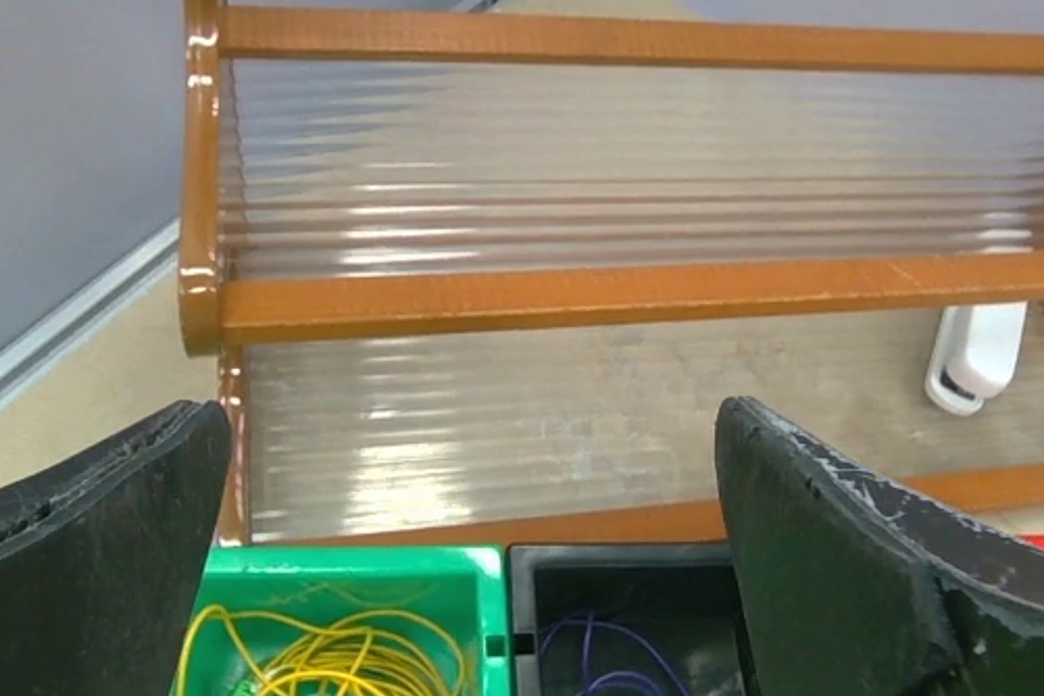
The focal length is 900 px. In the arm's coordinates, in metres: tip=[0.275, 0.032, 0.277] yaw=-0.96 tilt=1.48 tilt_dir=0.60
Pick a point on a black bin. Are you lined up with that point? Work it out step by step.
Black bin: pixel (653, 588)
Where the gripper would land if it went straight down: (380, 694)
Offset right in the image ≈ 0.101 m
Offset up in the image ≈ 0.042 m
Image right, in the arm's axes = (cos(yaw), sin(yaw)) = (cos(-0.96), sin(-0.96)) = (0.574, -0.819)
Image up, in the arm's axes = (-sin(yaw), cos(yaw)) = (0.819, 0.574)
Move = offset right * image right + offset up * image up = 0.101 * (0.574, -0.819) + 0.042 * (0.819, 0.574) = (0.092, -0.059) m
Goal = tip + move = (0.275, 0.032) + (0.092, -0.059) = (0.367, -0.027) m
Distance to move = sqrt(0.092^2 + (-0.059)^2) = 0.109 m
Lined up (within 0.02 m)? 0.109 >= 0.02, so no
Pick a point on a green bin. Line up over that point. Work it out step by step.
Green bin: pixel (315, 584)
Where the gripper would land if it went straight down: (380, 694)
Offset right in the image ≈ -0.027 m
Offset up in the image ≈ 0.031 m
Image right, in the arm's axes = (cos(yaw), sin(yaw)) = (cos(-0.96), sin(-0.96)) = (0.574, -0.819)
Image up, in the arm's axes = (-sin(yaw), cos(yaw)) = (0.819, 0.574)
Move = offset right * image right + offset up * image up = -0.027 * (0.574, -0.819) + 0.031 * (0.819, 0.574) = (0.010, 0.040) m
Goal = tip + move = (0.275, 0.032) + (0.010, 0.040) = (0.285, 0.072) m
Distance to move = sqrt(0.010^2 + 0.040^2) = 0.041 m
Lined up before moving (within 0.02 m)? 0.041 >= 0.02, so no
